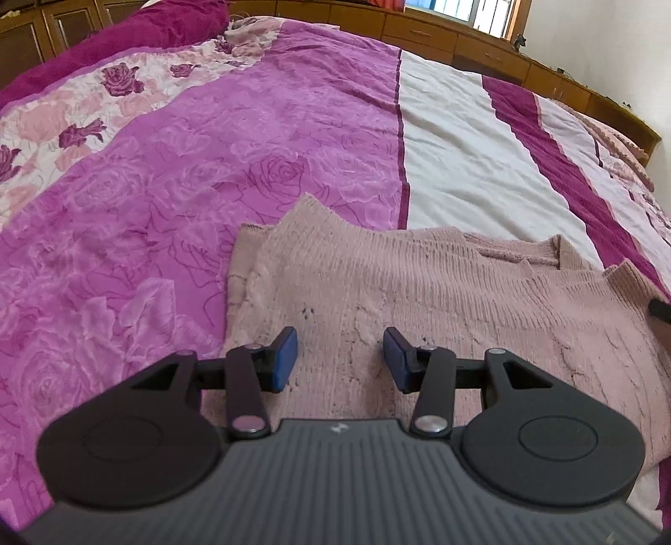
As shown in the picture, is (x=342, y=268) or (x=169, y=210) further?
(x=169, y=210)

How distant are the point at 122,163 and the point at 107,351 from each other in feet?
0.86

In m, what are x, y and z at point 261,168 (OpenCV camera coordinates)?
(-0.079, -0.091, 0.303)

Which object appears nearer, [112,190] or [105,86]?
[112,190]

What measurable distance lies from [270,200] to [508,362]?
0.25 metres

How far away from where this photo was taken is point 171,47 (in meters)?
0.67

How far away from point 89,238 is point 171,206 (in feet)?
0.28

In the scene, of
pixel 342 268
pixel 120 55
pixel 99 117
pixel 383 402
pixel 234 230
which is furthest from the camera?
pixel 120 55

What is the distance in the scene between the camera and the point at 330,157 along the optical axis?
0.36m

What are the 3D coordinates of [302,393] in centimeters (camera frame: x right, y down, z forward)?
(-1.8, 6.8, 14.5)

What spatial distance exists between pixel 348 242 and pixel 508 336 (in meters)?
0.14

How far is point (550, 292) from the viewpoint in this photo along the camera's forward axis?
24.5cm

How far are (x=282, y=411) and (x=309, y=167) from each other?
262mm

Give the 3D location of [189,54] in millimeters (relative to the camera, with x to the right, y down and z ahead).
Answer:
(-464, -631, 732)

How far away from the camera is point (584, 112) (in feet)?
5.39

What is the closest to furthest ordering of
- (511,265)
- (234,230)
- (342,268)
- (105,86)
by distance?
(342,268), (234,230), (511,265), (105,86)

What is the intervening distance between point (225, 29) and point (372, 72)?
0.71 metres

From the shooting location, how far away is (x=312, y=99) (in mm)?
539

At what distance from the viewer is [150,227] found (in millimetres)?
228

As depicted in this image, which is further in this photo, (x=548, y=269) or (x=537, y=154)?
(x=537, y=154)

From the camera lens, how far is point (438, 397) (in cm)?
7.0

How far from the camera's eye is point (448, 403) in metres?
0.07

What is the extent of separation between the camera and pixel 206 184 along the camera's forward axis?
278 mm
